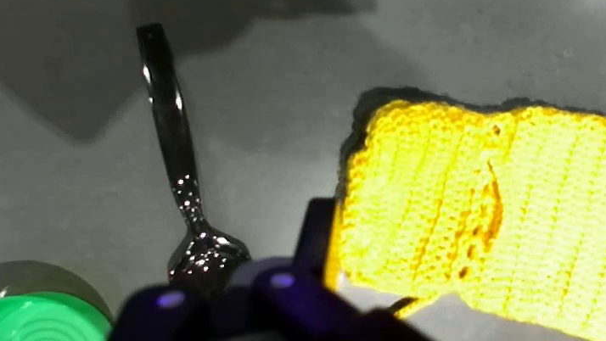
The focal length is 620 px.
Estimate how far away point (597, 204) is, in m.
0.469
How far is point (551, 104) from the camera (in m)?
0.476
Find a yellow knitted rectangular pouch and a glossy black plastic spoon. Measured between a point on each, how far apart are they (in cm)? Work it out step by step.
Yellow knitted rectangular pouch: pixel (508, 211), depth ≈ 45.1 cm
Glossy black plastic spoon: pixel (214, 252), depth ≈ 43.9 cm
Gap in the image plane ≈ 21.1 cm
Depth gap = 45.1 - 43.9 = 1.2 cm
Distance = √(gap in the image plane² + depth gap²) = √(21.1² + 1.2²) = 21.1 cm
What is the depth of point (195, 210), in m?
0.433
